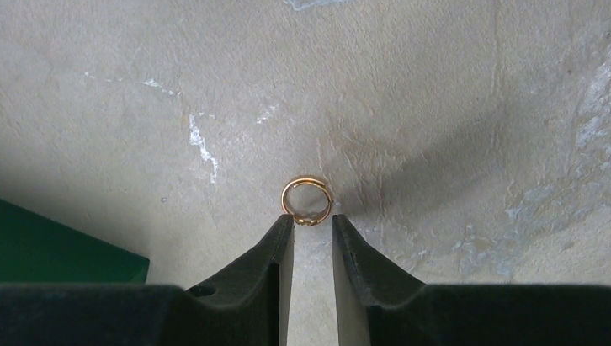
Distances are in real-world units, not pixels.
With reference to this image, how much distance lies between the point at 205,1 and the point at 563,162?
5.64 inches

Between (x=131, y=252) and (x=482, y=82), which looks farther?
(x=131, y=252)

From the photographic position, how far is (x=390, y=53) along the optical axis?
0.423ft

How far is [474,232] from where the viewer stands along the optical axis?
147 mm

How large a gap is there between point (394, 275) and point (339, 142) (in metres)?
0.07

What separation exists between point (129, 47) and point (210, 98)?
0.04 m

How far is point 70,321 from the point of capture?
0.106ft

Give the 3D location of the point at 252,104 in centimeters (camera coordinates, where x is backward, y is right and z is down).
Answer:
(-14.5, -2.1, -2.7)

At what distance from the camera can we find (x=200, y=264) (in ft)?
0.59

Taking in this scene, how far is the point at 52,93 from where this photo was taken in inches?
6.32

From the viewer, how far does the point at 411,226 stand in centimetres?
15.2

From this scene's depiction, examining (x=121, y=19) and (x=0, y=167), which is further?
(x=0, y=167)

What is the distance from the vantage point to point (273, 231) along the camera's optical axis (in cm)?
12.4

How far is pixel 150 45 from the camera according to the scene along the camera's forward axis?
0.474 feet

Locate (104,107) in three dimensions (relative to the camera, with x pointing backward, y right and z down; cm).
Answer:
(-15.8, -8.5, -2.8)

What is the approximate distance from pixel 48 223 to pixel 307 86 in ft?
0.49

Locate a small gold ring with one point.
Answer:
(305, 179)

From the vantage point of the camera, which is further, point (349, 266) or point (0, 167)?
point (0, 167)
